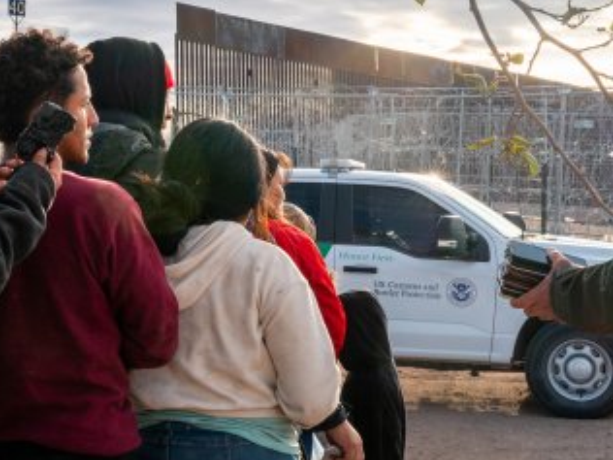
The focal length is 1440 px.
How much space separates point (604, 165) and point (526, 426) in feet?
30.0

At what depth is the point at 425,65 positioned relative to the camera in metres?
30.5

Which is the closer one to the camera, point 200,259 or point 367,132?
point 200,259

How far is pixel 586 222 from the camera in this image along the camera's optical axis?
19.2 m

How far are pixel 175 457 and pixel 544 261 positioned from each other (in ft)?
4.13

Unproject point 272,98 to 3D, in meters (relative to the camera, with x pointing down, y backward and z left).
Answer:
(-1.92, -20.90, 0.49)

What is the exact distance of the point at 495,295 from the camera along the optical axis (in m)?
10.4

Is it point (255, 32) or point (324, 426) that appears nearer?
point (324, 426)

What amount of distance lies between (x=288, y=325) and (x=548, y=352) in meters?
7.40

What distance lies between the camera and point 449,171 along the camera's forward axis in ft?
65.3

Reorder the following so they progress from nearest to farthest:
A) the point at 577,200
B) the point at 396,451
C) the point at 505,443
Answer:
the point at 396,451
the point at 505,443
the point at 577,200

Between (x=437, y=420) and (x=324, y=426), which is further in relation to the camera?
(x=437, y=420)

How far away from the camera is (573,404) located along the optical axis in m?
10.3

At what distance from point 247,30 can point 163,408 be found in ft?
66.6

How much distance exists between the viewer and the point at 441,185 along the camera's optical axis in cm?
1086

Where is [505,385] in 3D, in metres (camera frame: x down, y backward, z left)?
(1.28, -12.25, -1.63)

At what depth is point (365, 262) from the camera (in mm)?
10607

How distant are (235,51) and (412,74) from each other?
8.05 m

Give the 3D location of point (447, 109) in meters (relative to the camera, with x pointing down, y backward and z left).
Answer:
(-1.63, -19.77, -1.89)

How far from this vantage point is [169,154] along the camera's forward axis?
11.1ft

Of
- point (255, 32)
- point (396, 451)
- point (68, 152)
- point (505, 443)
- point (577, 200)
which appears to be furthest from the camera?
point (255, 32)

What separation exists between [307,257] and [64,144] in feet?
3.61

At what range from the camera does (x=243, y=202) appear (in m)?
3.31
